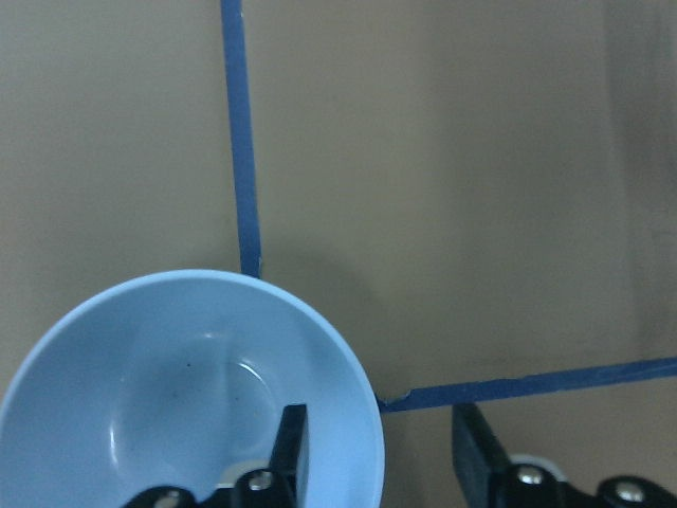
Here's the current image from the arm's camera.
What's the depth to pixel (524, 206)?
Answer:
about 21.6 cm
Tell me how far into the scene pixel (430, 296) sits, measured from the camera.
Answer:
about 21.3 cm
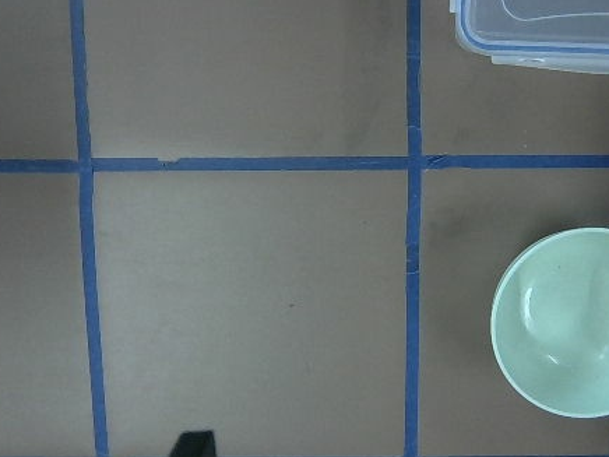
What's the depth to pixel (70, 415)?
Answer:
about 53.3 cm
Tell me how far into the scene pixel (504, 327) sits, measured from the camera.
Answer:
about 46.2 cm
